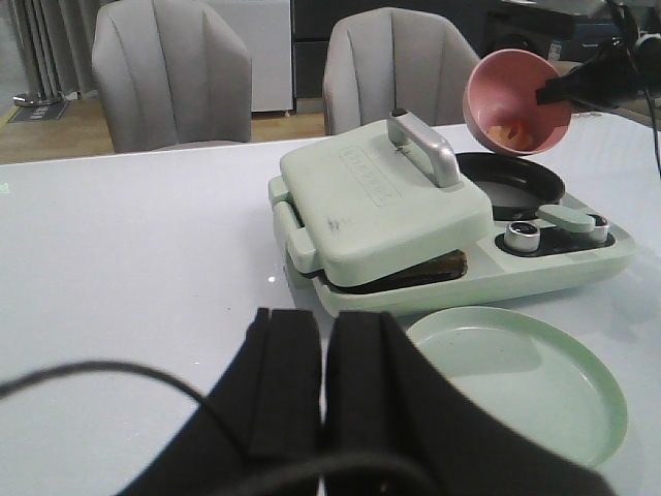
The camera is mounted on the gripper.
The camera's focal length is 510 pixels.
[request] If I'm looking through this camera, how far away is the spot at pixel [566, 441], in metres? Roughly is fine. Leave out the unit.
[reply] 0.39
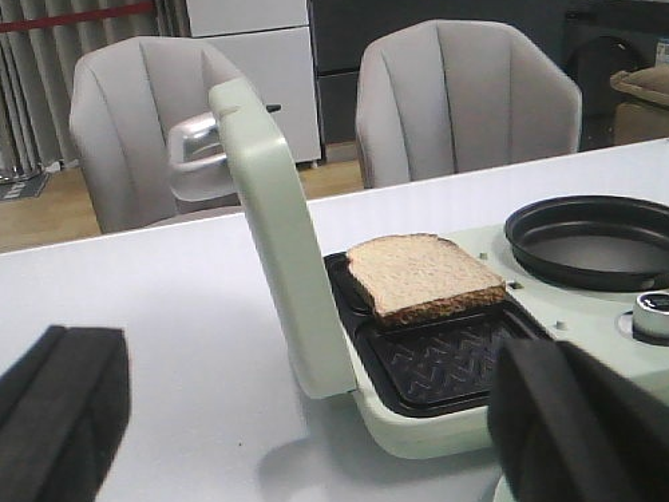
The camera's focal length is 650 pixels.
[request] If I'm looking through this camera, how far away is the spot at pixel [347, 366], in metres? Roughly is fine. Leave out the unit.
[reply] 0.38
